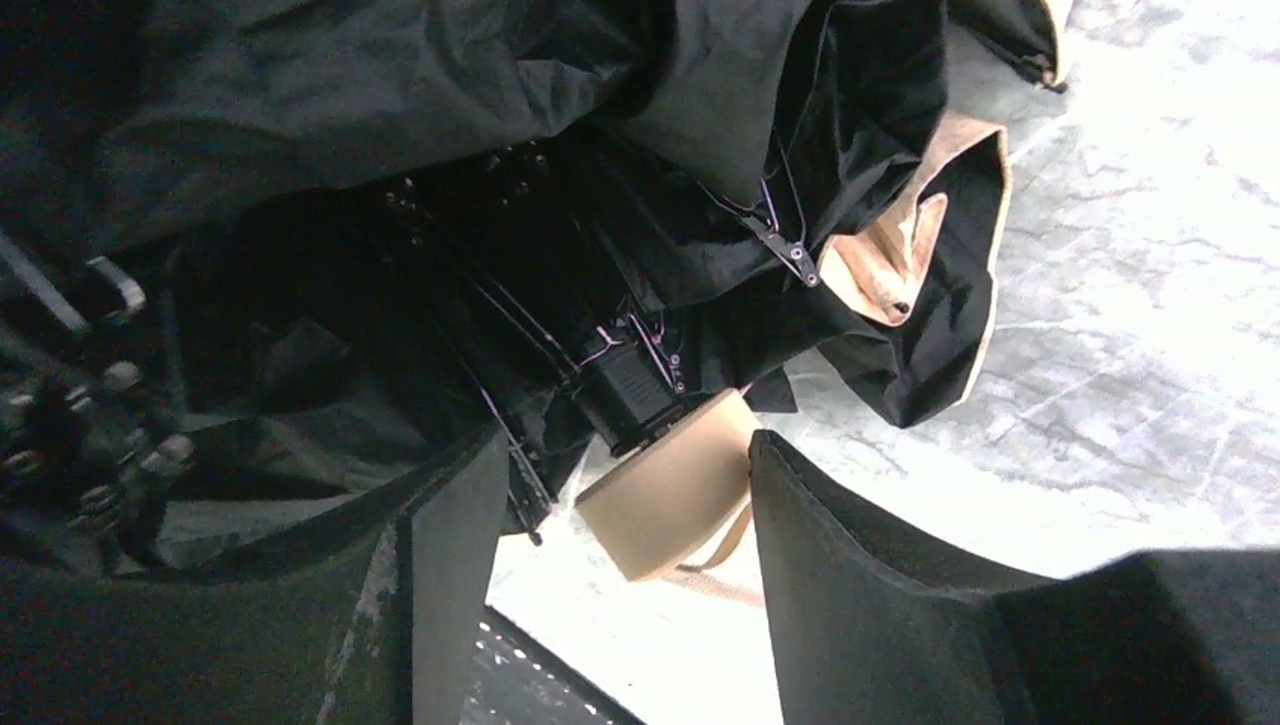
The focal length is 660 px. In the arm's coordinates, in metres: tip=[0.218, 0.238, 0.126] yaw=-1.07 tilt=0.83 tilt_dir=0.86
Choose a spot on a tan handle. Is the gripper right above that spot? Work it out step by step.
Tan handle: at (672, 499)
Where the gripper would land: (626, 441)
Offset right in the picture ≈ 0.014 m
Offset up in the picture ≈ -0.010 m
Picture right, in the arm's axes = (cos(yaw), sin(yaw)) = (cos(-1.07), sin(-1.07)) = (0.480, -0.877)
Picture up, in the arm's axes = (-sin(yaw), cos(yaw)) = (0.877, 0.480)
Move = offset right · picture right + offset up · picture up = 0.014 · (0.480, -0.877) + (-0.010) · (0.877, 0.480) = (-0.002, -0.017) m
New position = tip + move = (0.218, 0.238) + (-0.002, -0.017) = (0.216, 0.221) m
Distance to move = √((-0.002)² + (-0.017)²) = 0.017 m
Lined up (within 0.02 m)? 0.017 < 0.02, so yes
